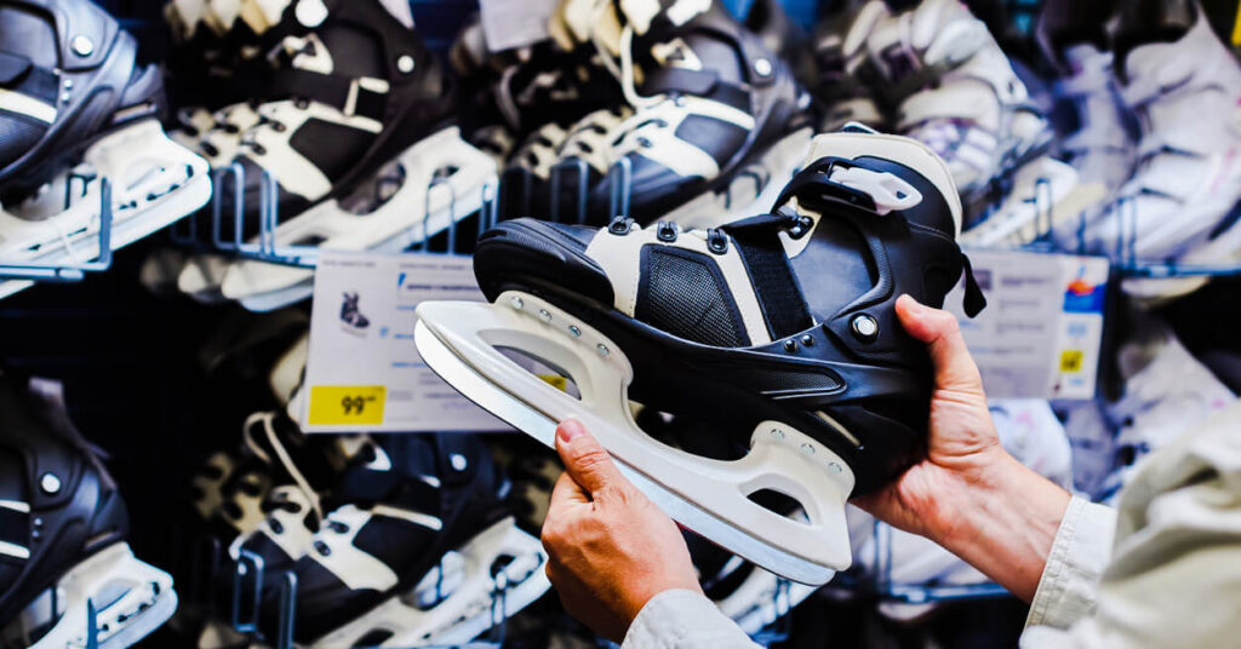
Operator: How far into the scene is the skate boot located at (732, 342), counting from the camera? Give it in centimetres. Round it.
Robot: It's about 70 centimetres away.
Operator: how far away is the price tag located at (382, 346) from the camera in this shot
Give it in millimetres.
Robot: Estimated at 827 millimetres.
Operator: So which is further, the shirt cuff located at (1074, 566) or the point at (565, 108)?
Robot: The more distant is the point at (565, 108).
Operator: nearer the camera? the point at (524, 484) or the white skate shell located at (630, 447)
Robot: Looks like the white skate shell located at (630, 447).
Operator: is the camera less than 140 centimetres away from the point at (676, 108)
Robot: Yes.
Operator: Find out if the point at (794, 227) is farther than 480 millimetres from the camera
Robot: Yes.
